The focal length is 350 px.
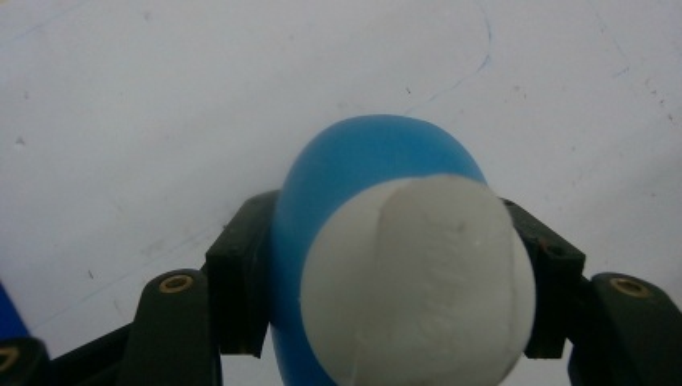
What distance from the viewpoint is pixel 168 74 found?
0.238m

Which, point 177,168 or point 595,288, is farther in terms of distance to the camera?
point 177,168

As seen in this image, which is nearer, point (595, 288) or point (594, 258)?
point (595, 288)

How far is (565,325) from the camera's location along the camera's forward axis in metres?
0.075

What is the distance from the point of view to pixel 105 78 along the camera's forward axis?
23.7 cm

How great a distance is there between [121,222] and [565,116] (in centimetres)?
31.2

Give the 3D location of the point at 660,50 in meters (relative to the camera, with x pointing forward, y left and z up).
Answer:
(0.247, -0.226, 0.101)

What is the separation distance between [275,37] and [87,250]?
0.626 ft

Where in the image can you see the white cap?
(417, 282)

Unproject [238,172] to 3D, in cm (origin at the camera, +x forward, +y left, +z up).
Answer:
(23.5, 6.9, 1.4)

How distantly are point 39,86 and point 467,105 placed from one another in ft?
0.960

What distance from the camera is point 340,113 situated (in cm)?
23.9

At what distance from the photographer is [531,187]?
23.9 cm

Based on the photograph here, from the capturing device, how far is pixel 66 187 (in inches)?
9.14

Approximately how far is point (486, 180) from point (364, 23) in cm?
13.7

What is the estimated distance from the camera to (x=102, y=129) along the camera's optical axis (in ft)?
0.770

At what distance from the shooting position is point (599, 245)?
0.783ft
